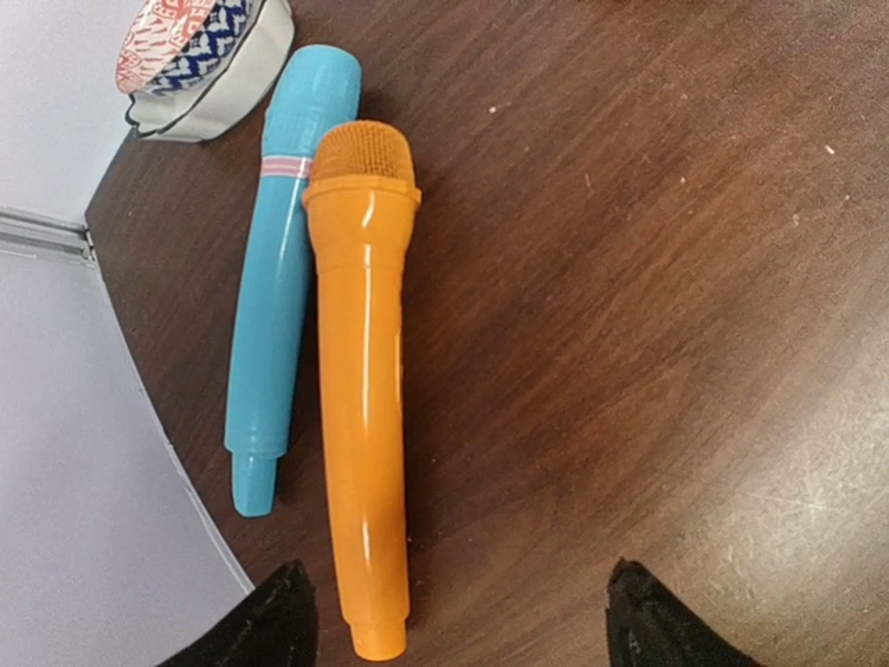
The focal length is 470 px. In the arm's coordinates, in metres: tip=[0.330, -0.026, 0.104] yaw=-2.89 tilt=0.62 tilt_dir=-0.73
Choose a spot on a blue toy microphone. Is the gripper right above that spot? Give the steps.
Blue toy microphone: at (316, 96)
Going straight down, the gripper lands at: (548, 497)
Offset right in the image ≈ -0.092 m
Offset up in the image ≈ 0.175 m
Image right, in the arm's axes = (cos(yaw), sin(yaw)) = (cos(-2.89), sin(-2.89)) = (-0.969, -0.249)
Image up, in the arm's axes = (-sin(yaw), cos(yaw)) = (0.249, -0.969)
Move = offset right × image right + offset up × image up = -0.092 × (-0.969, -0.249) + 0.175 × (0.249, -0.969) = (0.133, -0.147) m
New position = tip + move = (0.330, -0.026) + (0.133, -0.147) = (0.463, -0.173) m
Distance to move = √(0.133² + (-0.147)²) = 0.198 m
Lined up (within 0.02 m)? 0.198 ≥ 0.02, so no
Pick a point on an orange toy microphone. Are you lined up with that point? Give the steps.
Orange toy microphone: at (363, 198)
Going straight down, the gripper lands at: (548, 497)
Offset right in the image ≈ -0.059 m
Offset up in the image ≈ 0.115 m
Image right, in the arm's axes = (cos(yaw), sin(yaw)) = (cos(-2.89), sin(-2.89)) = (-0.969, -0.249)
Image up, in the arm's axes = (-sin(yaw), cos(yaw)) = (0.249, -0.969)
Move = offset right × image right + offset up × image up = -0.059 × (-0.969, -0.249) + 0.115 × (0.249, -0.969) = (0.086, -0.097) m
New position = tip + move = (0.330, -0.026) + (0.086, -0.097) = (0.416, -0.123) m
Distance to move = √(0.086² + (-0.097)²) = 0.130 m
Lined up (within 0.02 m)? 0.130 ≥ 0.02, so no
